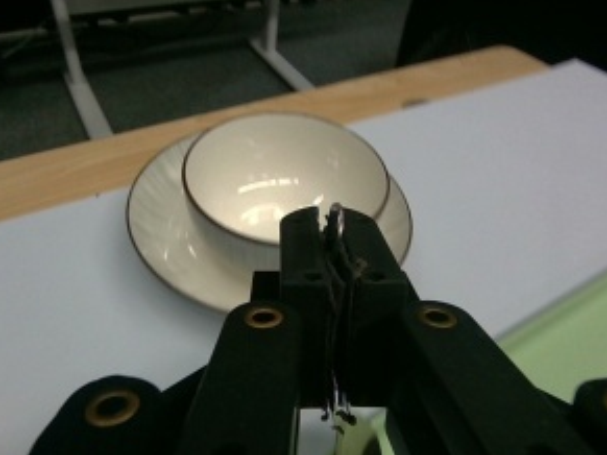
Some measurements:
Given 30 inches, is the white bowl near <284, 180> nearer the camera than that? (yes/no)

yes

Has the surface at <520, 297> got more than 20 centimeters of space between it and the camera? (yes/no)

yes

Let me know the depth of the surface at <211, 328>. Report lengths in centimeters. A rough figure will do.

about 26 centimeters

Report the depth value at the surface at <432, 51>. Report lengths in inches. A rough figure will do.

about 59 inches

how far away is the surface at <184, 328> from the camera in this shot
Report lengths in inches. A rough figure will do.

about 10 inches

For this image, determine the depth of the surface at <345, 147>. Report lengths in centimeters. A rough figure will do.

about 28 centimeters

